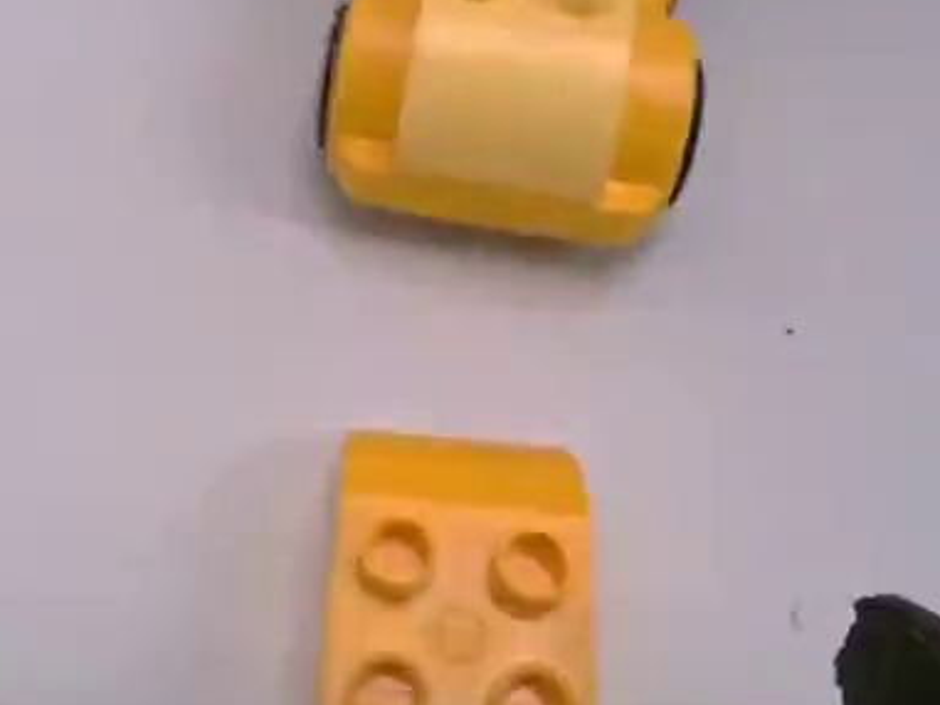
**pointing line of jaws within 1.5 in of the loose yellow block @ <462, 679>**
Yes.

